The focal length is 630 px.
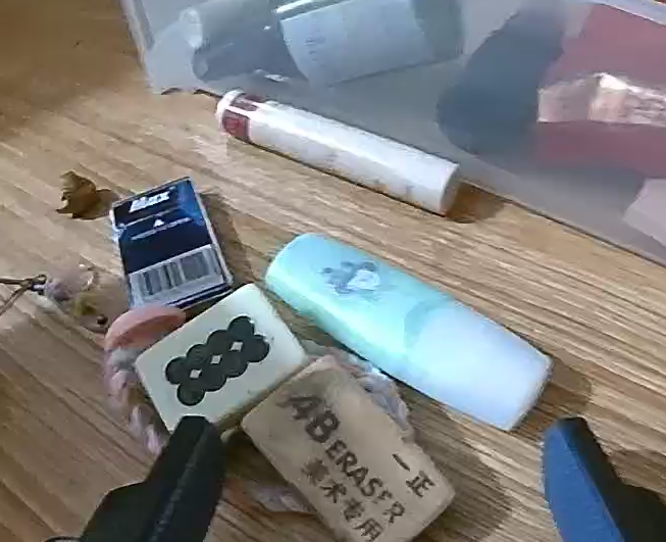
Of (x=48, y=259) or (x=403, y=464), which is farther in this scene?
(x=48, y=259)

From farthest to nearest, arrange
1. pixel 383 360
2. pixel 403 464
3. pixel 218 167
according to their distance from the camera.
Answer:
pixel 218 167, pixel 383 360, pixel 403 464

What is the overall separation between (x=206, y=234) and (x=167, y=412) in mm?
60

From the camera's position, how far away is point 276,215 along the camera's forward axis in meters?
0.184

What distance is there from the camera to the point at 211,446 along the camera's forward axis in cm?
10.7

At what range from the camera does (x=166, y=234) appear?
6.84 inches

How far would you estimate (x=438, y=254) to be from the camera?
0.553 feet

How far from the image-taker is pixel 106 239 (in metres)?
0.186

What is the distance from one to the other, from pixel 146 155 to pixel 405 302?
0.116 m

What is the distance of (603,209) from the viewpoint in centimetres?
15.7

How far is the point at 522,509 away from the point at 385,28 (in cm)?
12.1

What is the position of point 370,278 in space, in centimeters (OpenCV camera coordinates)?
(0.9, 0.2, 14.8)

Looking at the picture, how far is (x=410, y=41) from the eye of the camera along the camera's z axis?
0.153 meters

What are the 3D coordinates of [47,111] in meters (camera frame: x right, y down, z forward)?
(-0.120, -0.066, 0.238)

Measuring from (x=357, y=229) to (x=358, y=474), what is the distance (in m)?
0.079

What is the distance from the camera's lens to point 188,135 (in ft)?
0.704

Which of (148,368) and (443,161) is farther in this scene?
(443,161)

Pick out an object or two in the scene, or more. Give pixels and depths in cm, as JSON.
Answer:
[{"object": "dark bottle", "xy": [350, 21], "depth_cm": 16.0}, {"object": "mint-green tube", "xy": [411, 328], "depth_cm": 13.8}, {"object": "Max staple box", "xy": [171, 241], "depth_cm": 17.2}, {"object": "red cap", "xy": [234, 112], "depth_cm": 19.9}, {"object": "mahjong-tile keychain", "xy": [217, 358], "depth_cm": 13.3}]
